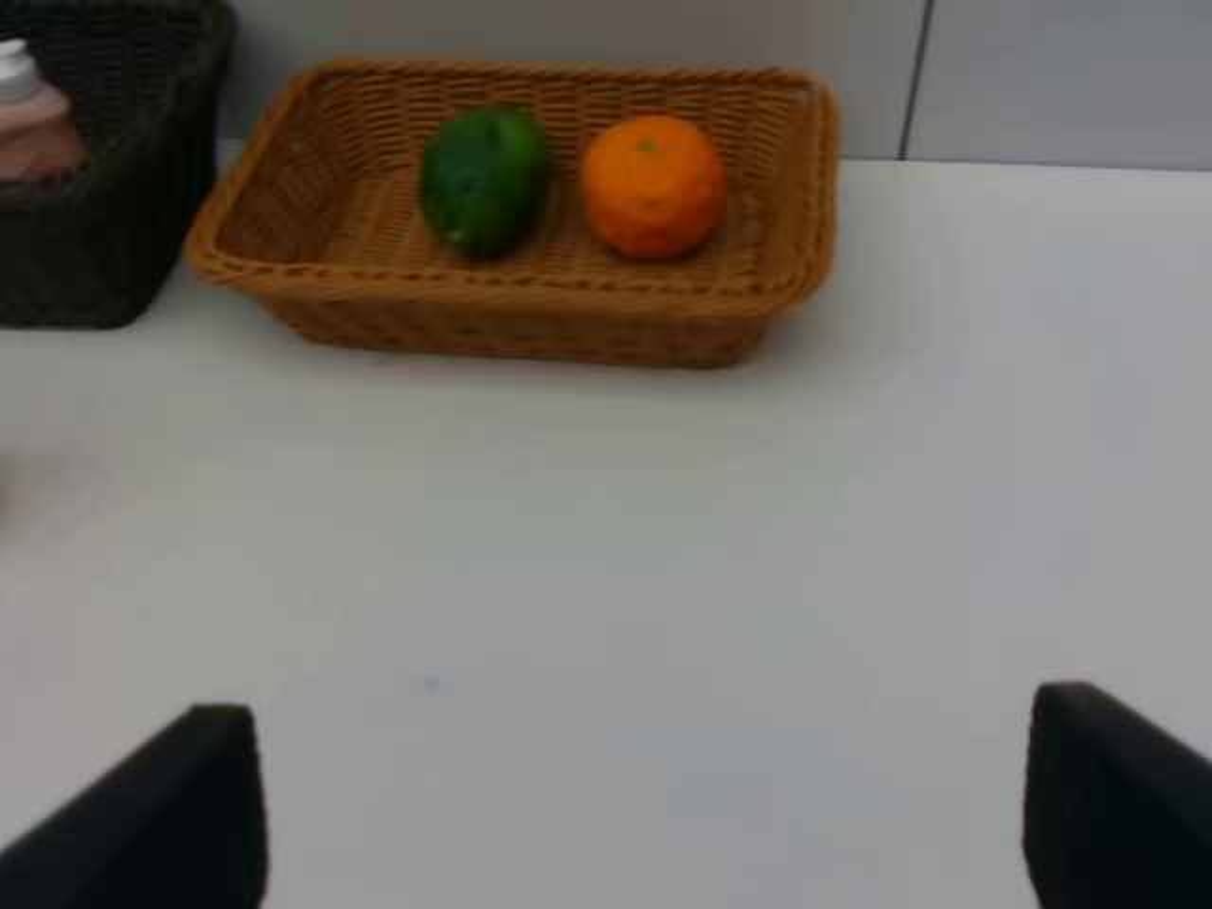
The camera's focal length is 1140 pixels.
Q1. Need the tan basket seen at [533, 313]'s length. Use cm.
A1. 29.9

